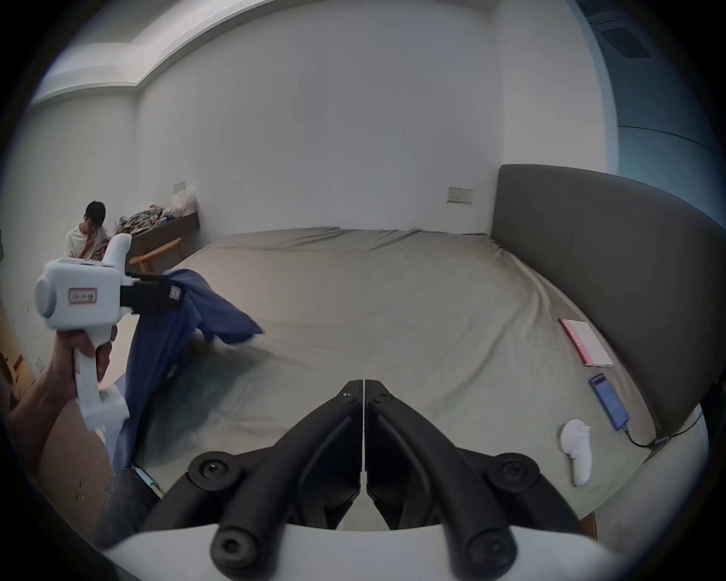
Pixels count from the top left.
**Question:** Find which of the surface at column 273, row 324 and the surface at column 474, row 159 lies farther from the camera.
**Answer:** the surface at column 474, row 159

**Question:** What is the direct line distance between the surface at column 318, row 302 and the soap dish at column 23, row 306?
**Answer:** no soap dish visible

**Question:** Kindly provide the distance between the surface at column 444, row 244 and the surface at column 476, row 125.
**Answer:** roughly 843mm

